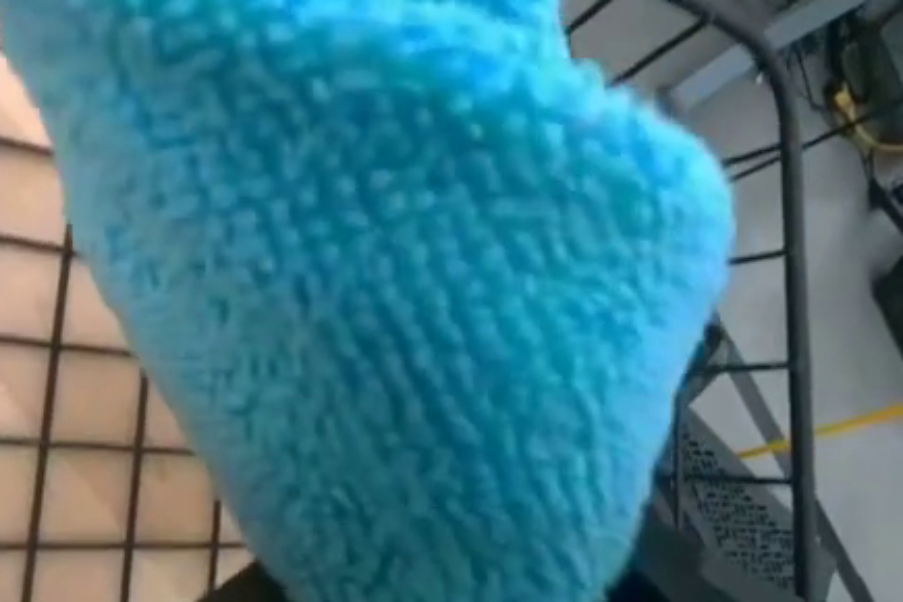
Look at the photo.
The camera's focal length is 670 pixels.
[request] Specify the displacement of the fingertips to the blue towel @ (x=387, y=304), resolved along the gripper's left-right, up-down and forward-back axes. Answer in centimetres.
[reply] 1.2 centimetres left, 4.1 centimetres up, 4.0 centimetres back.
